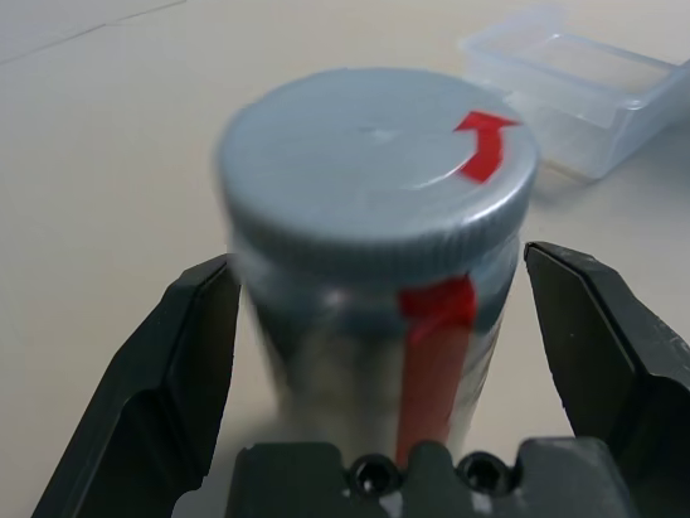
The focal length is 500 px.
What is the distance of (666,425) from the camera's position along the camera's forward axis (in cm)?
7.6

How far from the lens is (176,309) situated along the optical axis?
9.4 centimetres

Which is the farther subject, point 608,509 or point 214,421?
point 214,421

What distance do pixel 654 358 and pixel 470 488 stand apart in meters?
0.040

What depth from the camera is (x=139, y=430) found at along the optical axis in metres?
0.077

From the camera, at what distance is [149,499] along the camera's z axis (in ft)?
0.259

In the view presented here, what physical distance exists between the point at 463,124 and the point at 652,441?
60mm

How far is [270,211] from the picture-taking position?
71 mm

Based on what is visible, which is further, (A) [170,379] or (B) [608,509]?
(A) [170,379]

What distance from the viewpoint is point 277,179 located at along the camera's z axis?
0.247 feet

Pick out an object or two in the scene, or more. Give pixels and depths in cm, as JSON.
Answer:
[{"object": "bottle", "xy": [379, 232], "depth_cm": 6.8}]

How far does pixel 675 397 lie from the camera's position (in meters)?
0.074

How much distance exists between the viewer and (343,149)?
80 millimetres

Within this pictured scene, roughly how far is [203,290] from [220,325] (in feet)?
0.035

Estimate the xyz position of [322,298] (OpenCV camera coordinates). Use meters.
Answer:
(-0.003, 0.006, 0.074)

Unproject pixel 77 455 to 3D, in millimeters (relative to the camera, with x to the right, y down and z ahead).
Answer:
(-37, 27, 69)

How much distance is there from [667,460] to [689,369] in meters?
0.014

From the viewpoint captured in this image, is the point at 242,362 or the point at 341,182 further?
the point at 242,362
